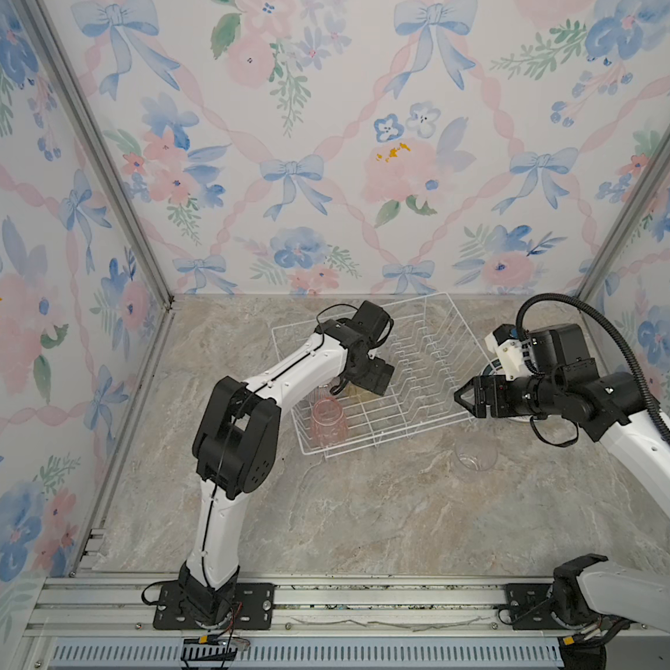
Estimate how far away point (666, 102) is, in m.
0.861
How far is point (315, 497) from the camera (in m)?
0.879
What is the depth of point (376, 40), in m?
0.797
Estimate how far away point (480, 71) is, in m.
0.832
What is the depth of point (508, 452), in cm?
94.3
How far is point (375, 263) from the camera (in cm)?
118.1
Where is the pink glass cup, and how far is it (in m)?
(329, 426), 0.871 m
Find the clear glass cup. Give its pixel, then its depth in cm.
(474, 459), 92.5 cm
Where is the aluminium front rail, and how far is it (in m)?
(316, 625), 0.742 m
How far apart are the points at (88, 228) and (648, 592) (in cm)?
113.5
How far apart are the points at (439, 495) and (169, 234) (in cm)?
89.4
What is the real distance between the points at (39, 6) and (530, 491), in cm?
125.2
